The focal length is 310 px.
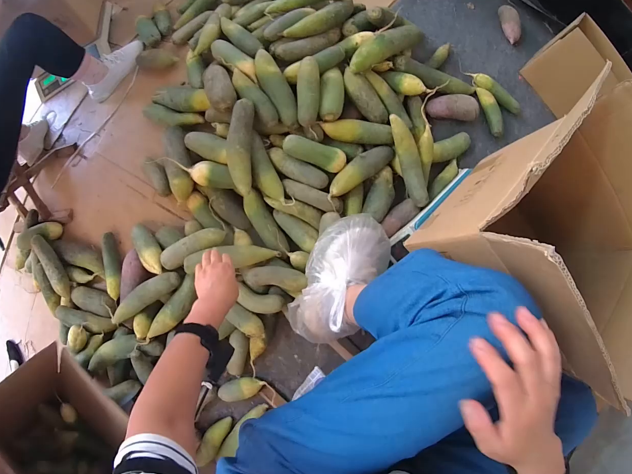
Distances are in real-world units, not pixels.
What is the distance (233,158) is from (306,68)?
26.5cm

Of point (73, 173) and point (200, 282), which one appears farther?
point (73, 173)

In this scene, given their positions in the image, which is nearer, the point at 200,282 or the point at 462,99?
the point at 200,282

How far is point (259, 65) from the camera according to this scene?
0.634 meters

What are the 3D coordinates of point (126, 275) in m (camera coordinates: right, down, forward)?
(-0.475, 0.087, 0.677)

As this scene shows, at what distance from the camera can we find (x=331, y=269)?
591mm

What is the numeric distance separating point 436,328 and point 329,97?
0.557 m

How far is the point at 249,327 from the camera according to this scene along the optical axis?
2.207 ft

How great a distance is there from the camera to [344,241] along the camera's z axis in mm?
606

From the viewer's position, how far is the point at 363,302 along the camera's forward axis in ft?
1.462

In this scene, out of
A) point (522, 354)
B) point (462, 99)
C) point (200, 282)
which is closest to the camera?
point (522, 354)

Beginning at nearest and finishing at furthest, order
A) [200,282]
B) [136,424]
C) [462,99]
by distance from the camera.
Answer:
[136,424]
[200,282]
[462,99]

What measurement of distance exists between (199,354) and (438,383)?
0.289m

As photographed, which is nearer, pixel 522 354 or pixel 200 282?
pixel 522 354

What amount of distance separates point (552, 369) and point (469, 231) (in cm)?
23.3

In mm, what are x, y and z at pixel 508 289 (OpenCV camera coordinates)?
(177, 45, 247)

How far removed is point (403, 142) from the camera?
2.213ft

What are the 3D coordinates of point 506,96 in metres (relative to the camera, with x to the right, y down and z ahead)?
(0.567, -0.438, 0.750)

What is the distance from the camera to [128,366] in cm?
70.6

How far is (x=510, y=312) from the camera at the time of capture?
228mm

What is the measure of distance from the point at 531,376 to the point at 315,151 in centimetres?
59.7

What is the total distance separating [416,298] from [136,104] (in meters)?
0.924

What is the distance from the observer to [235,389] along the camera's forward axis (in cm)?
69.6
